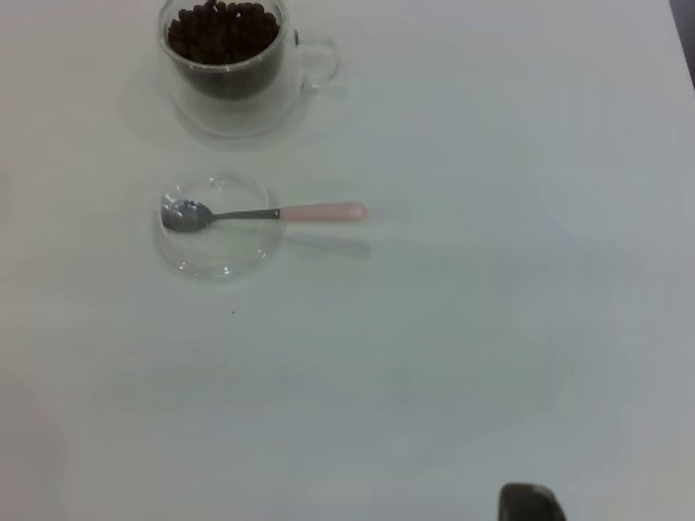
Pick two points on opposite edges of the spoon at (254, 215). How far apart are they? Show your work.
Physical span ≈ 14.0 cm
Endpoints: (162, 215), (364, 215)
Span in pixels = 364 − 162 = 202 px
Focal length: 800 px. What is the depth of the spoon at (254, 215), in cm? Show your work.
Distance = focal length × physical span / span in pixels = 800 × 14.0 / 202 = 55.4 cm
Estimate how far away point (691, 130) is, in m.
0.592
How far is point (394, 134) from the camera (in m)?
0.593
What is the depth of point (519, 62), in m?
0.625
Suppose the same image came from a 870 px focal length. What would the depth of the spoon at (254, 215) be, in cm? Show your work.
Distance = focal length × physical span / span in pixels = 870 × 14.0 / 202 = 60.3 cm
